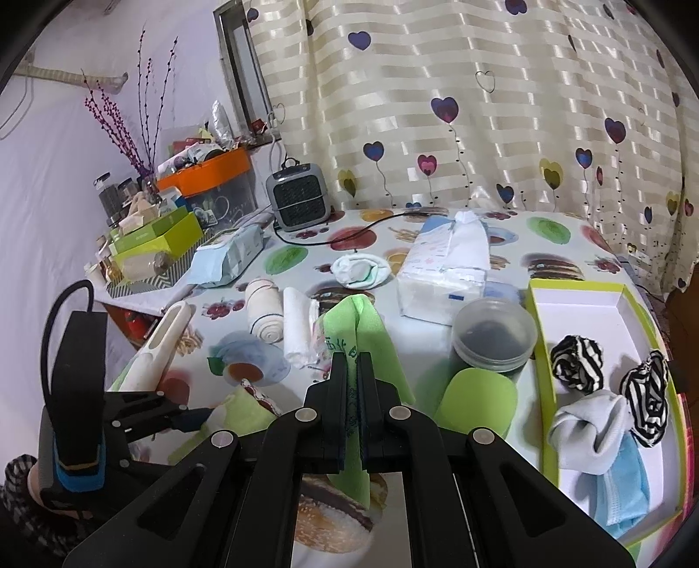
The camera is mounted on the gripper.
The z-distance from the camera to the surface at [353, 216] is 56 centimetres.
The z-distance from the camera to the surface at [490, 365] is 16 centimetres.
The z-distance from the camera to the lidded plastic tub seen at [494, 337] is 17 centimetres.
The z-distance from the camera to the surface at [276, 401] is 24 centimetres.
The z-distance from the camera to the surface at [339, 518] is 14 centimetres.
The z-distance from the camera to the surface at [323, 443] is 7 centimetres.
